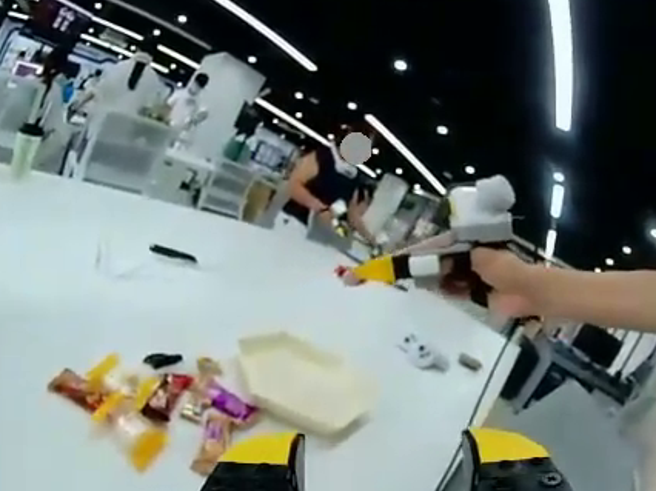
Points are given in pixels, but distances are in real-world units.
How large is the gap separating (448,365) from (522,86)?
3152 millimetres

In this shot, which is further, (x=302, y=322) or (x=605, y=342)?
(x=605, y=342)

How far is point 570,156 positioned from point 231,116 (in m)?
5.226

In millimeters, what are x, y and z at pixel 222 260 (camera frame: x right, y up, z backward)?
(-277, -35, -826)

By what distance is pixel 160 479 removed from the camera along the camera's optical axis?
0.668 feet

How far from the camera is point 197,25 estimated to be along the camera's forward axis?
431.2cm

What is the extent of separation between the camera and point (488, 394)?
2.367ft

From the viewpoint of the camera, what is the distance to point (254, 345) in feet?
1.553

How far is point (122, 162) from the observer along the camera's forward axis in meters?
1.459

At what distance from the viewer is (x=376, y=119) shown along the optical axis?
529.3 centimetres

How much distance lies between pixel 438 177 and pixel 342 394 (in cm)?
561.4

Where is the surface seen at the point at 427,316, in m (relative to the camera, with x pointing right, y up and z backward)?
(0.408, -0.291, -1.284)

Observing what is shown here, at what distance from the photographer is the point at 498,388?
785 mm

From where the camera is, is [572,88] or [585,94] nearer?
[572,88]

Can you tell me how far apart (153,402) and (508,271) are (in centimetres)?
40.0

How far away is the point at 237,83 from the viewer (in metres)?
5.219

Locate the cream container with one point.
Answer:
[301, 382]

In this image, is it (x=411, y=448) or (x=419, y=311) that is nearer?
(x=411, y=448)
